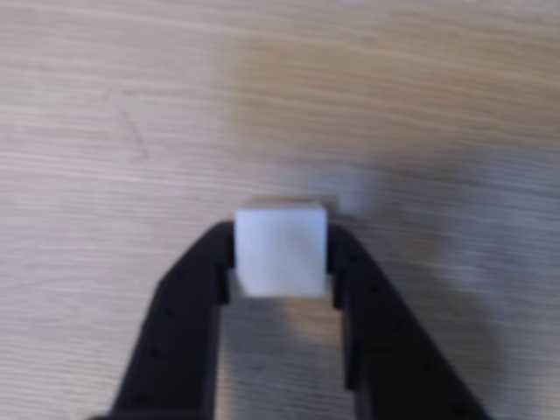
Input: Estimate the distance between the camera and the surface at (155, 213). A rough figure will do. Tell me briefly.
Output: 127 millimetres or so.
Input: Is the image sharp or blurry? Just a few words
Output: somewhat blurry
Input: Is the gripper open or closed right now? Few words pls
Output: closed around an object
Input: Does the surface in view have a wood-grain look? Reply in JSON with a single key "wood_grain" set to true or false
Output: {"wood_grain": true}
